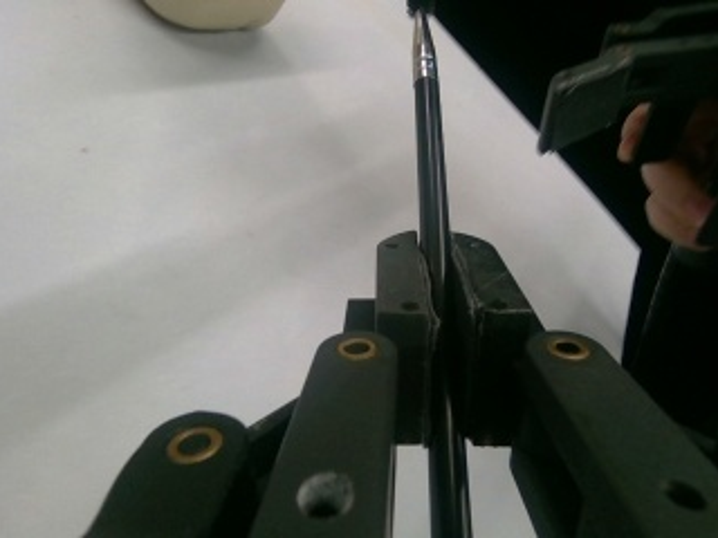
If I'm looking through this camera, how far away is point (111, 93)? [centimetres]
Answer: 19.2 centimetres.
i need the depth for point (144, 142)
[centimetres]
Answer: 18.8 centimetres.
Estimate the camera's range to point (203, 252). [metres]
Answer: 0.178 metres.
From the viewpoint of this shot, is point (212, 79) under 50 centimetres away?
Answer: Yep.
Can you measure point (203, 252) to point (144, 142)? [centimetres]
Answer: 5.1 centimetres.
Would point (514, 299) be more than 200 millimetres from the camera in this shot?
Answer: Nope.
